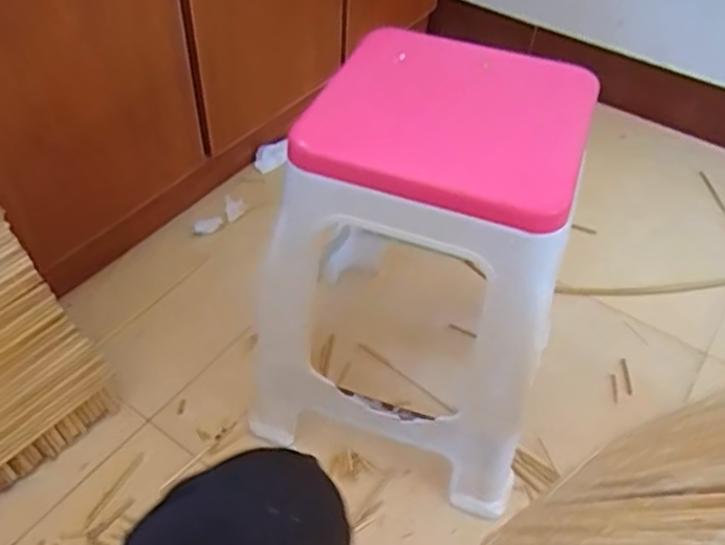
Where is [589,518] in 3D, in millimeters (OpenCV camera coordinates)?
(155, 168, 444)

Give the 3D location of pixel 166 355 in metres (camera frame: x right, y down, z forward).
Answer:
(-0.284, 0.120, 0.940)

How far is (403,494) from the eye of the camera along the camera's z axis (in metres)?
0.824

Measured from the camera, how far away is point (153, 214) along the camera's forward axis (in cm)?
103.6

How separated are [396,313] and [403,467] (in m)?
0.329

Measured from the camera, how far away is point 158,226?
1079 millimetres

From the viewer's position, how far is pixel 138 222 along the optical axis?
1.015 m

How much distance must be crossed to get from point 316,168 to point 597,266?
66.5 centimetres

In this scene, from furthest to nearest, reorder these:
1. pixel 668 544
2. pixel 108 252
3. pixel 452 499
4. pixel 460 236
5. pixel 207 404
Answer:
1. pixel 108 252
2. pixel 207 404
3. pixel 452 499
4. pixel 460 236
5. pixel 668 544

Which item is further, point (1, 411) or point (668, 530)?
point (1, 411)

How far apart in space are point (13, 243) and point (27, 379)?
16.4 centimetres

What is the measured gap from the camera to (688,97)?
134.4 cm

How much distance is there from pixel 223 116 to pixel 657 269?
2.894ft

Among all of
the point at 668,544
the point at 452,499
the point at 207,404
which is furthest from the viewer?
the point at 207,404

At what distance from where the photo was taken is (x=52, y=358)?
0.777 meters

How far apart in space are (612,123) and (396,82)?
0.838 meters

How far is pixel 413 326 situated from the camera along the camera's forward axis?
1135 mm

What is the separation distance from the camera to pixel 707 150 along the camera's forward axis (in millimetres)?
1344

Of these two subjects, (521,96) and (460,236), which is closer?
(460,236)

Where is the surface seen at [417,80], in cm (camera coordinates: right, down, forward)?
(5.9, -20.5, 69.5)

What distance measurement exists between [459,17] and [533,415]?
95.5 centimetres

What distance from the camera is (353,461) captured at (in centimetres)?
83.5

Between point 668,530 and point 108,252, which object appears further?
point 108,252
